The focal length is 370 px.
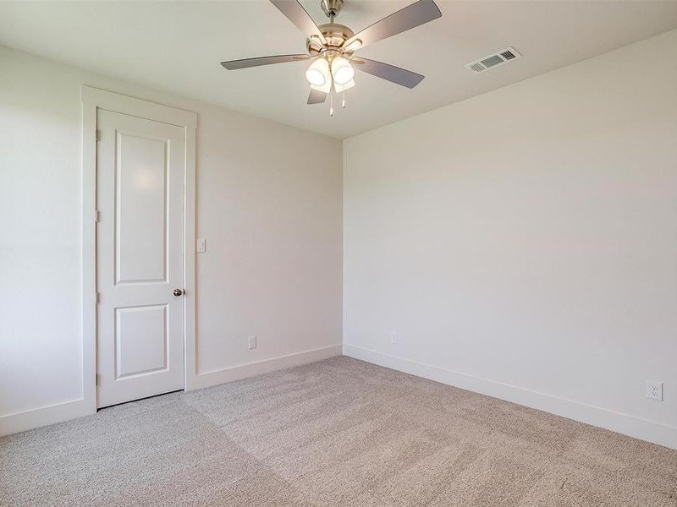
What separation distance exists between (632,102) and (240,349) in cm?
377

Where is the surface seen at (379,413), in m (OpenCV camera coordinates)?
(0.32, 1.25, 2.90)

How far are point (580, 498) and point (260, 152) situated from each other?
364cm

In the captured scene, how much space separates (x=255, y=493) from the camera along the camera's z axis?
1904mm

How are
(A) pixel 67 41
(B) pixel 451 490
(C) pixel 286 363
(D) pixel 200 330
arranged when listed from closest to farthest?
(B) pixel 451 490
(A) pixel 67 41
(D) pixel 200 330
(C) pixel 286 363

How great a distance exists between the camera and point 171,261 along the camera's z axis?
3238 mm

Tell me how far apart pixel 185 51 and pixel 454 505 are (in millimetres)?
3208

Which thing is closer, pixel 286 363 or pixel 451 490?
pixel 451 490

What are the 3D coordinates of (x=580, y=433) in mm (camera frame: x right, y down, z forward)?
(1665, 1244, 2617)

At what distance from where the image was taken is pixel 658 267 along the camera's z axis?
2.52m

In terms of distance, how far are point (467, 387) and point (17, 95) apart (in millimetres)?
4263

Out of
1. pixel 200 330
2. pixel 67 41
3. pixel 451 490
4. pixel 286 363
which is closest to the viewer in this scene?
pixel 451 490

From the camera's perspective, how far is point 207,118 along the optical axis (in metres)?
3.46

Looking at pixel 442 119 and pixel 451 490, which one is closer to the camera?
pixel 451 490

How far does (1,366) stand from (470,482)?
3.10 meters

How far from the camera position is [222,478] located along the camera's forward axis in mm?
2030

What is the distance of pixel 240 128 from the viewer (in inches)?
145

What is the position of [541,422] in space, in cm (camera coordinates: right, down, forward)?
(148, 125, 278)

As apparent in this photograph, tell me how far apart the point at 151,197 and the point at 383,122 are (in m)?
2.47

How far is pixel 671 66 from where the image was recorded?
2.46 meters

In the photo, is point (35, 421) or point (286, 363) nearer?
point (35, 421)

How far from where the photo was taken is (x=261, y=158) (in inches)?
152

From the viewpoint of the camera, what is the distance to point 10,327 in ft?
8.10
